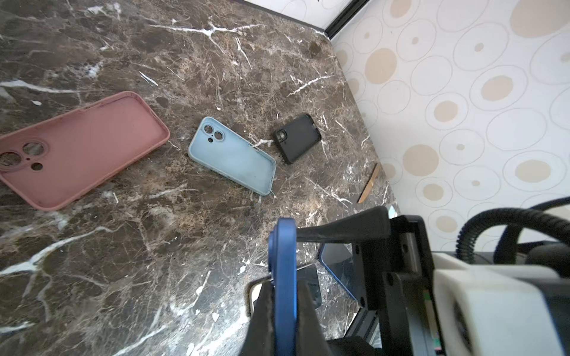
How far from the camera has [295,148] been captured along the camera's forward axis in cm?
44.1

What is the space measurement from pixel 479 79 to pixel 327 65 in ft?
1.362

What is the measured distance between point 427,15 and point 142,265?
0.866 m

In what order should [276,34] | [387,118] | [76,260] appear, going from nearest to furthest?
[76,260] → [276,34] → [387,118]

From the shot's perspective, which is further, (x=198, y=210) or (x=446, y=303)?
(x=198, y=210)

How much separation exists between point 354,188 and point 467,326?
0.508 metres

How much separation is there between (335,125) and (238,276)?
1.495 ft

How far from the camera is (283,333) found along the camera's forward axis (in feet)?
0.215

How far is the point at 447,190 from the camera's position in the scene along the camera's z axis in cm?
65.9

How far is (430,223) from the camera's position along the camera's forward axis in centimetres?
71.8

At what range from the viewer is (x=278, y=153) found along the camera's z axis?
0.411m

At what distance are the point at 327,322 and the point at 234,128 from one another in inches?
14.90

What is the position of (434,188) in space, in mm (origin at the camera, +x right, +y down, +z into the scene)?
(523, 36, 683)

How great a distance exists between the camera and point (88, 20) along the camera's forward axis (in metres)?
0.261

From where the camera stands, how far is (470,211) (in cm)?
63.4

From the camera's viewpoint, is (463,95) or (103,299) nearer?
(103,299)

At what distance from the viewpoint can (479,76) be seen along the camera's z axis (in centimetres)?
54.3

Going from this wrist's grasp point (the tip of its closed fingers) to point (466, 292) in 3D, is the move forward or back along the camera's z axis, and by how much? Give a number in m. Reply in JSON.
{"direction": "back", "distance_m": 0.027}

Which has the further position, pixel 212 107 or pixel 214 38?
pixel 214 38

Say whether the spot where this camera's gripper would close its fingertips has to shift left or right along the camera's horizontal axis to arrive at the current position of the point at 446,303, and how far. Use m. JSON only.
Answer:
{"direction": "right", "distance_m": 0.066}

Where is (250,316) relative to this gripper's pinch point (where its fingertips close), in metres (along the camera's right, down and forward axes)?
(-0.046, 0.137, 0.196)

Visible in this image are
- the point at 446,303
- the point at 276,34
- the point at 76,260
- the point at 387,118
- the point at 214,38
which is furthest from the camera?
the point at 387,118

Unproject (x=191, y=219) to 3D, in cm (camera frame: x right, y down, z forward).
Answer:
(-12.6, 5.3, 27.5)

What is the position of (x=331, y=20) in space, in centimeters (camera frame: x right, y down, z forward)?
(17.7, -52.8, 71.8)

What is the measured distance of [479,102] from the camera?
1.823 feet

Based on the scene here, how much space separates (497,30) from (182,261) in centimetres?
83.9

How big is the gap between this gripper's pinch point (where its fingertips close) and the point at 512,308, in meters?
0.080
